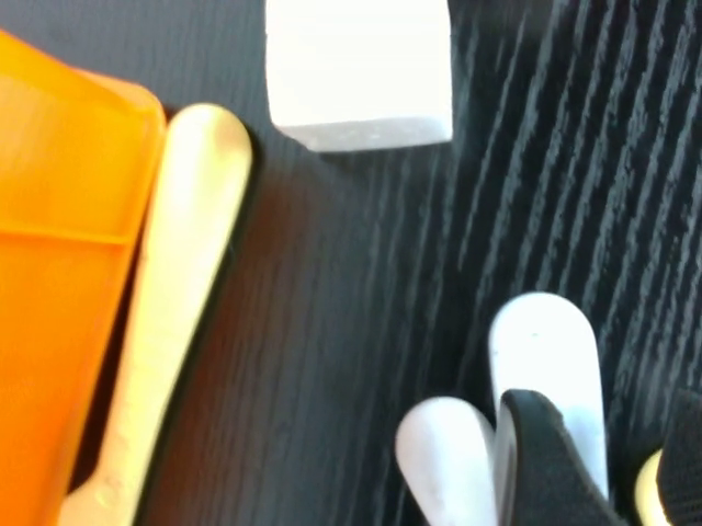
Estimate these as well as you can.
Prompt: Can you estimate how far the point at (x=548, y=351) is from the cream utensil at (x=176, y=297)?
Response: ~8.8 centimetres.

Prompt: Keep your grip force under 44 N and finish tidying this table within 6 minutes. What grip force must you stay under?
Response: 44 N

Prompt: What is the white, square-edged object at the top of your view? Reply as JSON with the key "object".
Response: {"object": "block"}

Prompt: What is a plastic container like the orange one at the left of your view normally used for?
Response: Holding or storing things

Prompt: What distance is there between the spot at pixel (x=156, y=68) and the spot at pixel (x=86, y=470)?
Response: ~10.6 centimetres.

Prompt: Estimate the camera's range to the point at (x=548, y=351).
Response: ~14.5 centimetres.

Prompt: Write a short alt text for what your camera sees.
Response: Pale rounded handles, a white block and an orange container rest on a dark wood-grain surface.

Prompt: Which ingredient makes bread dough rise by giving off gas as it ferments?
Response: Yeast

